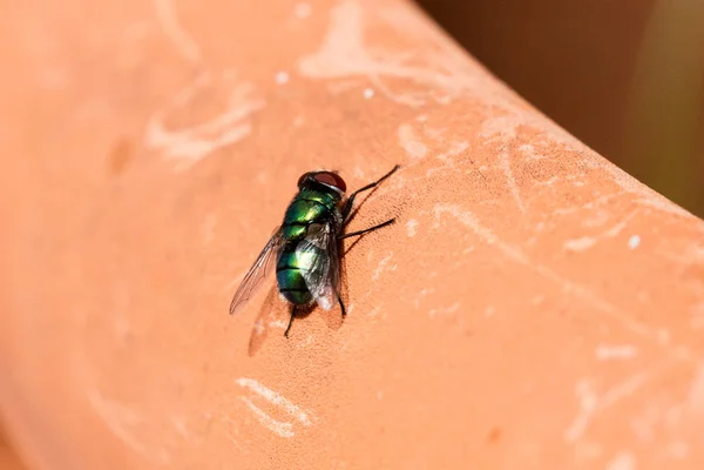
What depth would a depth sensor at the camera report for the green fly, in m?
~0.071m.
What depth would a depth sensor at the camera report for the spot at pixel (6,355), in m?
~0.087m.
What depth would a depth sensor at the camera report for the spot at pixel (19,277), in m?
~0.085m.
